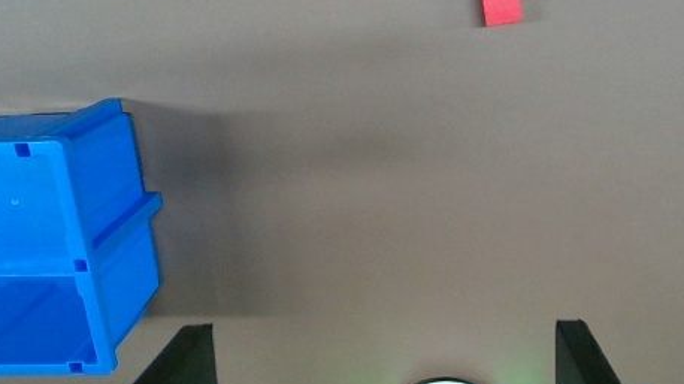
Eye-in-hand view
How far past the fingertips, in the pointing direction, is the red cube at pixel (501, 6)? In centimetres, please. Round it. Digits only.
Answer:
42
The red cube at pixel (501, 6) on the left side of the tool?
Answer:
no
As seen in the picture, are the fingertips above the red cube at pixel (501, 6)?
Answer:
no
